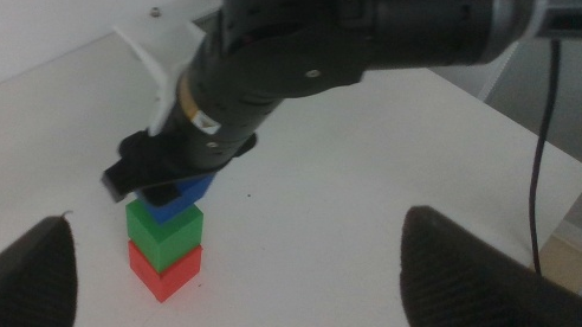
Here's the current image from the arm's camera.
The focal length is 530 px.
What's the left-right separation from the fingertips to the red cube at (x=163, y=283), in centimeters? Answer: 5.5cm to the left
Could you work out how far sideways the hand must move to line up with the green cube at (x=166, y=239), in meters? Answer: 0.048m to the left
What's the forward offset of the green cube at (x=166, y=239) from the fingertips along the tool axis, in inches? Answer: 11.0in
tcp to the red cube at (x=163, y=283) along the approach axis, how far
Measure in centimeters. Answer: 30.8cm
